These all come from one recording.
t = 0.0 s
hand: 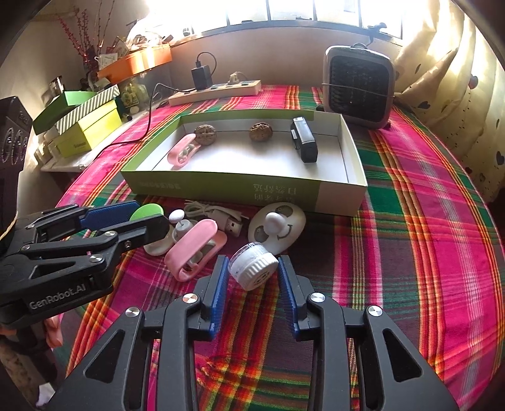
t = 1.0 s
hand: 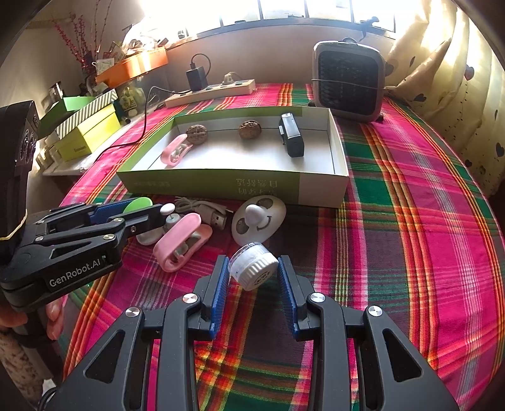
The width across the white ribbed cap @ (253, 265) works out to 1.0 in.
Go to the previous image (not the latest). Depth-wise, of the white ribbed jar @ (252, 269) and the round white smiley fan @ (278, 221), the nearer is the white ribbed jar.
